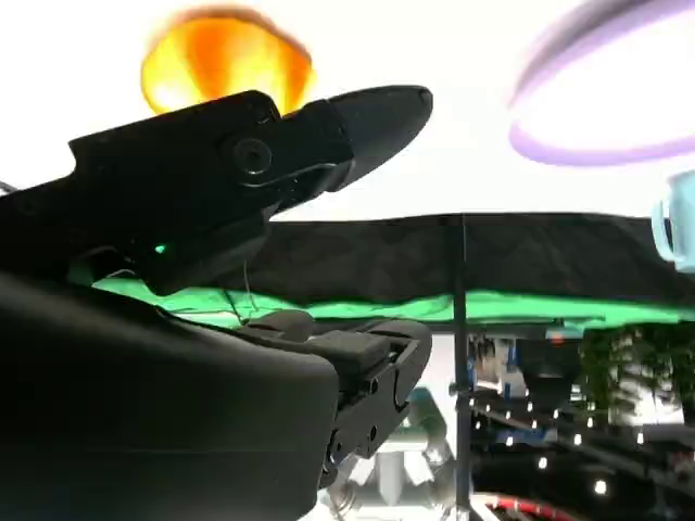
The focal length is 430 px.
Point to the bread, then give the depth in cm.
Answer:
(226, 60), 22.4 cm

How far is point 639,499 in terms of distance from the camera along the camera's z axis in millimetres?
4252

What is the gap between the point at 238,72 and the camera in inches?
8.93

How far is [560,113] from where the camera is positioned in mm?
307

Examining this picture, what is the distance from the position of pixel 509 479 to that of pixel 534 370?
2.039m

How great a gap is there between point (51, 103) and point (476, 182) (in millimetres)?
394

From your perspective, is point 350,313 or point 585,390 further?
point 585,390

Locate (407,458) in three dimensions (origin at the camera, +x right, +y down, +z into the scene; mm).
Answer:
(229, 747, 1624)

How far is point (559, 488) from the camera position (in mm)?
4522

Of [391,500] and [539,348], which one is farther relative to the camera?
[539,348]

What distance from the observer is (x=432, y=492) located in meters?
1.631

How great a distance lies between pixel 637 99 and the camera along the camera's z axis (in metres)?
0.291

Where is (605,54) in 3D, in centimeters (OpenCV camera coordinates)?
(15.3, -12.5, 25.0)

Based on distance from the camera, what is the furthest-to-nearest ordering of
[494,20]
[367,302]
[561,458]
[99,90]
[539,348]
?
[561,458] > [539,348] > [367,302] > [99,90] > [494,20]

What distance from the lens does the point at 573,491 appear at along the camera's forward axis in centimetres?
447.3

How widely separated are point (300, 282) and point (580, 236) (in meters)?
0.596

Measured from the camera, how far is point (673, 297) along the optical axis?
0.886 meters

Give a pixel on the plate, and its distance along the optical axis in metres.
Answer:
(608, 121), 0.316 metres

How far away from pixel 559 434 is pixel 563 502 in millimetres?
683
